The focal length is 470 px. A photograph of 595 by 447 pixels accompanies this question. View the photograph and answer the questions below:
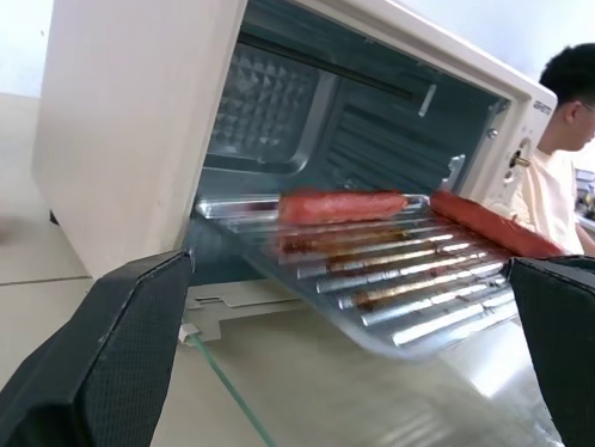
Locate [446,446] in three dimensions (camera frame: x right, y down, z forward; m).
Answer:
(0.089, 0.133, 0.272)

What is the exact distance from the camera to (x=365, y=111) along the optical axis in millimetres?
486

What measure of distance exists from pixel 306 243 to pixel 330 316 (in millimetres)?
70

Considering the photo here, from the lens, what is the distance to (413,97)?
432mm

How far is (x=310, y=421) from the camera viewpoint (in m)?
0.262

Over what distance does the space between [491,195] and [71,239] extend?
0.326 m

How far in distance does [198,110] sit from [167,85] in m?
0.024

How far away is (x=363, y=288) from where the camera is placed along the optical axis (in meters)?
0.226

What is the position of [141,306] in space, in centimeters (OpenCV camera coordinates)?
(-2.5, 1.3, 7.5)

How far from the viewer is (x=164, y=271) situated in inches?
3.47

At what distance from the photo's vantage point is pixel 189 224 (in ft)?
0.818

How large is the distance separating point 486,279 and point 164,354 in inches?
8.86

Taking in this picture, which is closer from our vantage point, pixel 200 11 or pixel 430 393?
pixel 200 11

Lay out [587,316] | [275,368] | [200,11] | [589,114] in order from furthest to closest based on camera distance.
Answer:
[589,114], [275,368], [200,11], [587,316]

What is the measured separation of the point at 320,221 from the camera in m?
0.294

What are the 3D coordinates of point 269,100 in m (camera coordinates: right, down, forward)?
(-0.028, -0.123, 0.477)

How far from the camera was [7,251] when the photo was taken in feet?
1.056

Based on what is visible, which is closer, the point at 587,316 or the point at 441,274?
the point at 587,316

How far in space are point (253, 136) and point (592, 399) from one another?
0.446m

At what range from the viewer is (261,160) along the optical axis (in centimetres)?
50.9

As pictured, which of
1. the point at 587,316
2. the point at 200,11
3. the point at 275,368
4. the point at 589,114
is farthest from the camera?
the point at 589,114

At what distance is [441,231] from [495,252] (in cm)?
3.9

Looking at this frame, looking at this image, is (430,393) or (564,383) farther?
(430,393)
